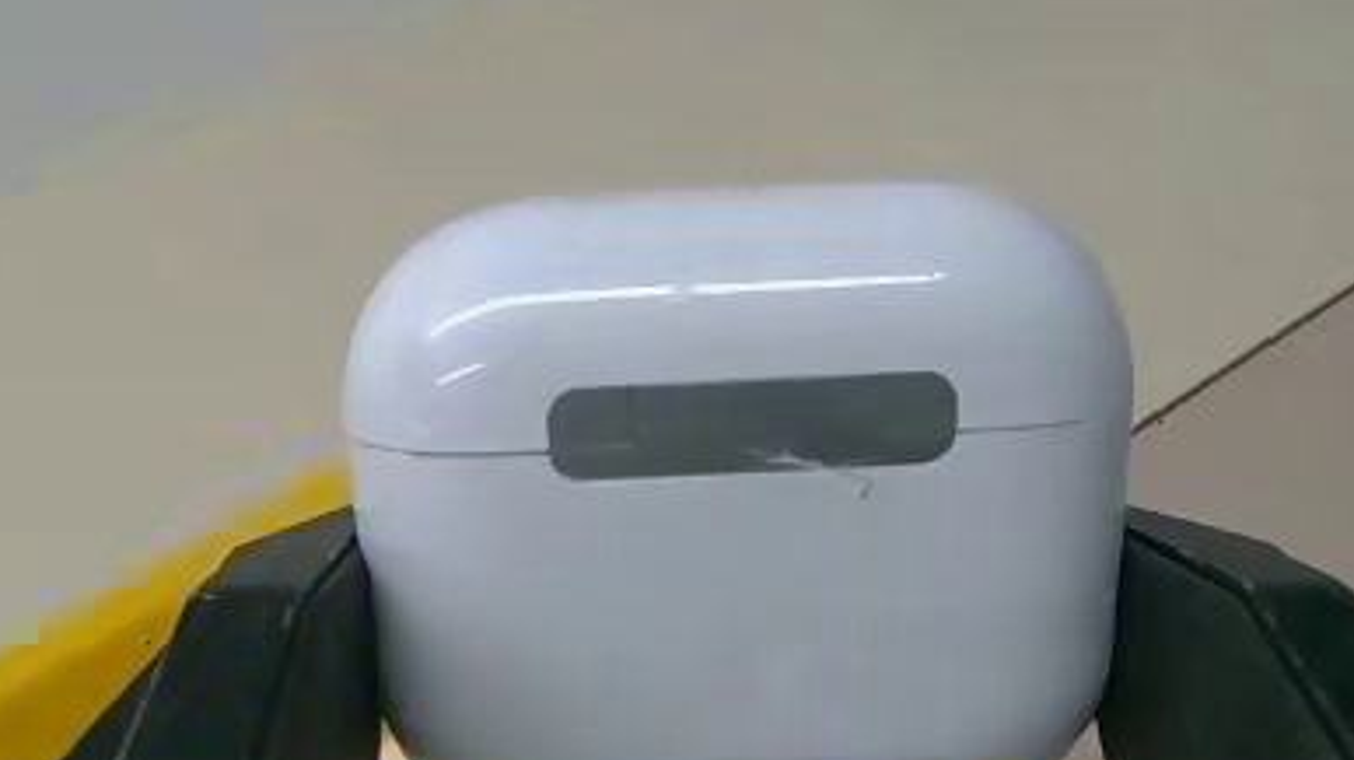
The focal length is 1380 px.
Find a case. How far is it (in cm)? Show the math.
Position in the image: (739, 495)
Edges: (358, 529), (1123, 484)
Apparent size = sqrt((1123 - 358)**2 + (529 - 484)**2) = 766 px
True size ~ 4.8 cm
Depth = focal length * true size / apparent size = 1380 * 4.8 / 766 = 8.6 cm
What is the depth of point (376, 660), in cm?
9.0
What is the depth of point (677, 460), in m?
0.084
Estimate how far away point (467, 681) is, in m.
0.087
